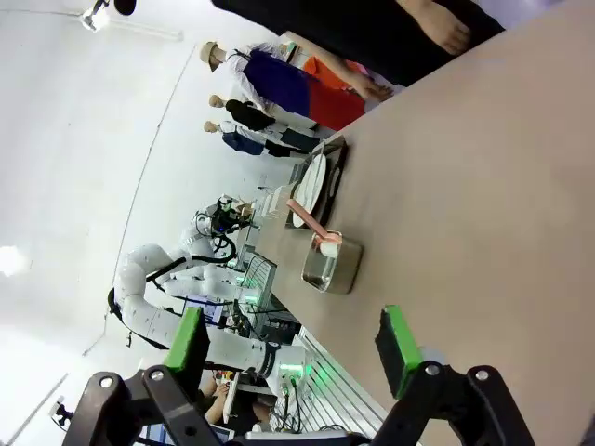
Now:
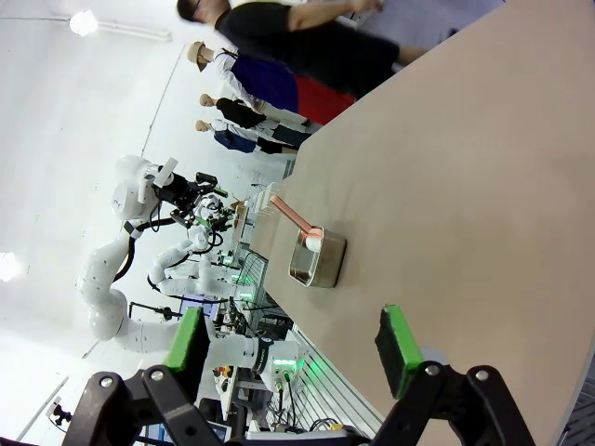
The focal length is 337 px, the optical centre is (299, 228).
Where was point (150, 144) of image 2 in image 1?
[157, 143]
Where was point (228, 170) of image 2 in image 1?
[235, 172]
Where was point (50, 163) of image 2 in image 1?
[57, 159]
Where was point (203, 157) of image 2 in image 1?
[210, 158]
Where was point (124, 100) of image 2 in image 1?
[133, 99]
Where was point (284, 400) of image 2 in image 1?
[289, 405]
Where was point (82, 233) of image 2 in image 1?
[86, 230]
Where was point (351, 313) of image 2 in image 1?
[367, 320]
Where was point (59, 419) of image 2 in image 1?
[62, 419]
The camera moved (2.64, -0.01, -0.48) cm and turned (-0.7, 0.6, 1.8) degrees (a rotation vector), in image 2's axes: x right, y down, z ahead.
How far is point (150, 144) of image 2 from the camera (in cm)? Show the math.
In image 1: (157, 143)
Lens distortion: too large to triangulate
Estimated depth ≈ 412.8 cm
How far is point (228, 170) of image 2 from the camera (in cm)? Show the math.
In image 1: (235, 172)
Lens distortion: small
Corrected for the turn = (235, 172) rotated by (0.7, -0.6, -1.8) degrees = (229, 170)
Disparity in x = 229 − 228 = 1 px, too small to triangulate
Estimated depth ≈ 473.7 cm
